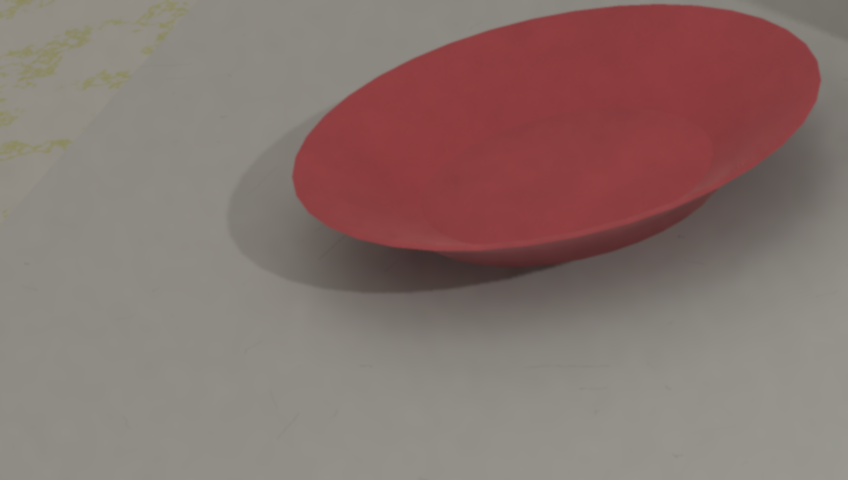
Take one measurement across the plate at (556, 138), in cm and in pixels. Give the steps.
True size ≈ 14.2 cm
Edges: (302, 202), (819, 73)
Size in the image = √((819 − 302)² + (202 − 73)²) = 533 px
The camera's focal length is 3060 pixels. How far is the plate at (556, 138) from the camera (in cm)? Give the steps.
Distance = focal length × true size / size in the image = 3060 × 14.2 / 533 = 81.5 cm
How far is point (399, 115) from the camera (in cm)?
86.8
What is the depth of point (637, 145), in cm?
84.0
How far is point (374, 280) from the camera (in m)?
0.812
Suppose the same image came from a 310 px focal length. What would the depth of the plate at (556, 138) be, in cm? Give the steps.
Distance = focal length × true size / size in the image = 310 × 14.2 / 533 = 8.3 cm
